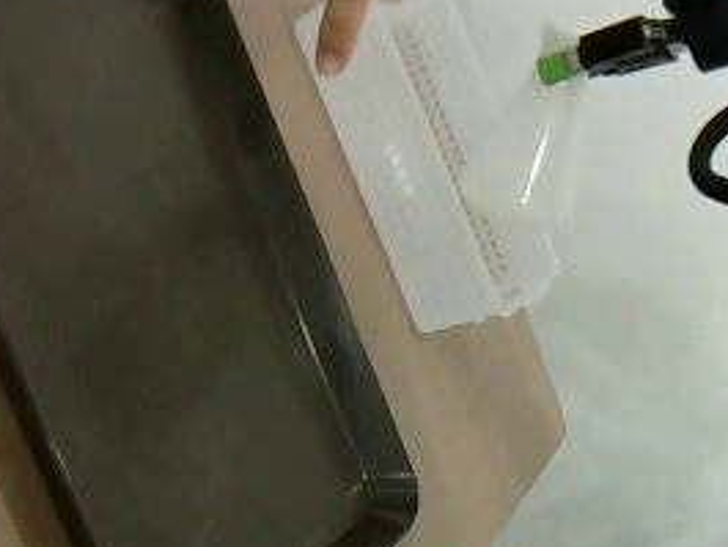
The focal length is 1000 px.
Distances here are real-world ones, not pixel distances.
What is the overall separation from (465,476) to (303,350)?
227 mm

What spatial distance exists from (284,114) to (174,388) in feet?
0.92

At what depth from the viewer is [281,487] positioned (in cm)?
54.0

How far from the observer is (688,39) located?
0.75 m

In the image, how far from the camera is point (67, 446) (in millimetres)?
411

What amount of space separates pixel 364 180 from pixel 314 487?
286mm

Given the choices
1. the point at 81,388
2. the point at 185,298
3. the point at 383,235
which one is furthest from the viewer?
the point at 383,235

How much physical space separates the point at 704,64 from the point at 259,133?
1.205 feet

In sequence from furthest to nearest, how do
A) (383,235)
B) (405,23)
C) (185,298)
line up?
(405,23) → (383,235) → (185,298)

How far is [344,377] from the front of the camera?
625mm

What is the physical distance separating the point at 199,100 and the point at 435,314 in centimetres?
27.0

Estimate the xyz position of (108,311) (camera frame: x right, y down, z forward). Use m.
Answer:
(-0.122, 0.016, 0.468)

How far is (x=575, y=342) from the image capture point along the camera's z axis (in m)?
1.72

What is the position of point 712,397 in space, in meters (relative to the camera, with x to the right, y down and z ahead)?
(0.611, 0.208, 1.664)

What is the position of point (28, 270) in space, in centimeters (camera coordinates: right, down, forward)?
(-15.0, -0.4, 43.0)

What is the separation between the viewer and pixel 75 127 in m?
0.49

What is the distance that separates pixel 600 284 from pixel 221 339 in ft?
4.05

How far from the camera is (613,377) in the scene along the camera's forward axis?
67.43 inches

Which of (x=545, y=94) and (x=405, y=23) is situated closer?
(x=545, y=94)

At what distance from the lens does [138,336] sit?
1.575 ft

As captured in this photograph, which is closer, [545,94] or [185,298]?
[185,298]

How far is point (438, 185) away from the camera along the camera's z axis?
2.451 feet
